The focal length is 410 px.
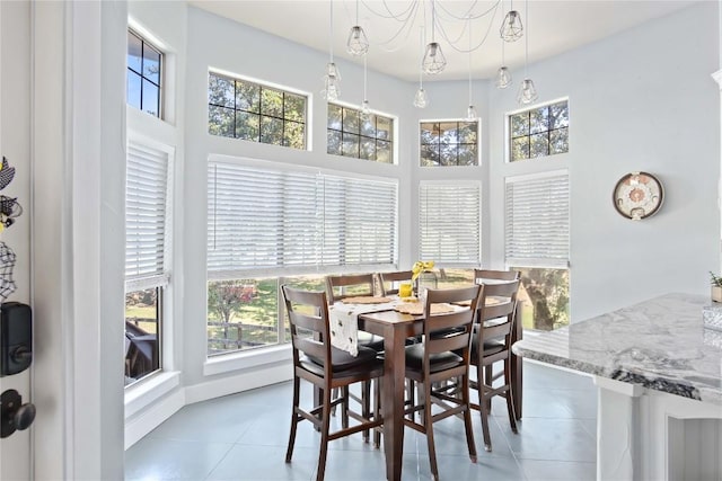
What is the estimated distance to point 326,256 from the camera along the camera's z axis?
4094 mm

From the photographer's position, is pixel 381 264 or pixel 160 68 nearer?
pixel 160 68

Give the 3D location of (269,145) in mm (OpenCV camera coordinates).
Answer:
(-836, -861, 3689)

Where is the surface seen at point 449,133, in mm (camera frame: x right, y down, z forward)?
(1050, -1270, 4812)

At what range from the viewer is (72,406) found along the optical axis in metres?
0.85

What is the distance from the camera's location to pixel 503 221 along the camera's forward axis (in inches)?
181

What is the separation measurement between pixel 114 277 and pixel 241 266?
2.61 meters

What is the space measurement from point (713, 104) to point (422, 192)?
2.63 meters

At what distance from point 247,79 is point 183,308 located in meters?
2.08

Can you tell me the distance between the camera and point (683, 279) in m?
3.32

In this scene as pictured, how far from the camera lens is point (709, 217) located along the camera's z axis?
319 cm

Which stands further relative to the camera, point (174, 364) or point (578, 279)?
point (578, 279)

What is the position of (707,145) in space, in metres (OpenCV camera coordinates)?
(2.74, -0.75, 3.20)

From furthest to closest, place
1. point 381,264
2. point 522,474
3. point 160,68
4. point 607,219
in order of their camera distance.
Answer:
point 381,264
point 607,219
point 160,68
point 522,474

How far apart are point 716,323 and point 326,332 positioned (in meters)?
1.73

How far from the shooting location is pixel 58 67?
84cm

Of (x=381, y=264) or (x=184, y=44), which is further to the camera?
(x=381, y=264)

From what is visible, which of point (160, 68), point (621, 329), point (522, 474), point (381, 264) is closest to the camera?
point (621, 329)

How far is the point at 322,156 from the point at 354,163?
402 mm

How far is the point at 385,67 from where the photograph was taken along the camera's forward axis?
4.33 meters

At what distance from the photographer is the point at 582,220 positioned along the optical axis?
3949mm

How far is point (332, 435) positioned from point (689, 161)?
3.46 meters

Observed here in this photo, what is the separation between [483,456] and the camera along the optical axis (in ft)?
8.25
